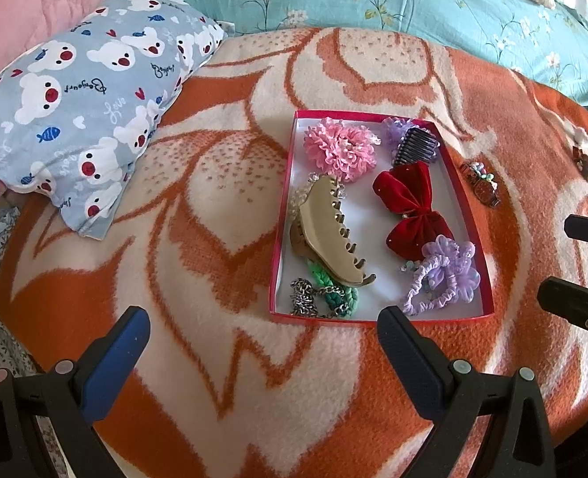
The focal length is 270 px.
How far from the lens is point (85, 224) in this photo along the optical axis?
283 mm

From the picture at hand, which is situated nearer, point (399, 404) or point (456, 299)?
point (399, 404)

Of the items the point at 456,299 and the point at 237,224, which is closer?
the point at 456,299

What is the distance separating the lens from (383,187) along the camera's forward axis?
279mm

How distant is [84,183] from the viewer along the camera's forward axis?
0.269m

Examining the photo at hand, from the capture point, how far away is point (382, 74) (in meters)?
0.435

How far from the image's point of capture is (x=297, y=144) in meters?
0.347

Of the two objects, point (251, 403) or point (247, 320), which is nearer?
point (251, 403)

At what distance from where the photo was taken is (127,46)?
10.66 inches

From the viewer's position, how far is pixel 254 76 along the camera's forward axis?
0.443 metres

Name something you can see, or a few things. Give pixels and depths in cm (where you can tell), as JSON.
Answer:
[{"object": "red velvet bow", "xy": [410, 210], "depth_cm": 27.0}, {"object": "small dark red ornament", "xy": [587, 161]}, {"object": "chain", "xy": [307, 298]}, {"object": "red-rimmed white box", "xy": [470, 223], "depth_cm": 25.7}, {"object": "pink flower", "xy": [340, 148], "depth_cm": 30.6}, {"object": "blue bear-print pillow", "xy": [73, 117], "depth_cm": 23.0}]

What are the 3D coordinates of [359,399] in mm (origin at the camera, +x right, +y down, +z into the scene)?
(56, 129, 188)

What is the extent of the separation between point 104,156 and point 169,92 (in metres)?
0.182

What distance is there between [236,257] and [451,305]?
0.714ft

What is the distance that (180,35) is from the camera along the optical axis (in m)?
0.362

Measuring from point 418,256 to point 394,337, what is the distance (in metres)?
0.169

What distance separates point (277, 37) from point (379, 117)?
1.045ft

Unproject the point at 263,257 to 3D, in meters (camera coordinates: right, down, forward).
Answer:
(-0.030, 0.018, 0.266)
